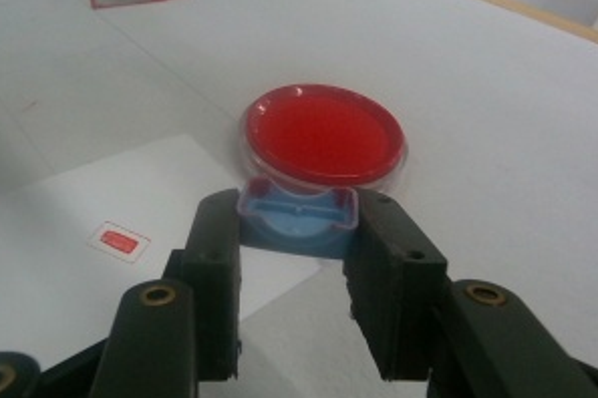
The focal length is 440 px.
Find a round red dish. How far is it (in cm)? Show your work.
Location: (325, 135)
Edges: (246, 135), (403, 135)
Apparent size = 403 - 246 = 157 px
Physical size ~ 7.3 cm
Distance from the camera = focal length * physical size / apparent size = 440 * 7.3 / 157 = 20.5 cm
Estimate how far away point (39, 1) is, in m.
0.318
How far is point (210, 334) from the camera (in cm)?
6.6
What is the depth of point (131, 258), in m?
0.165
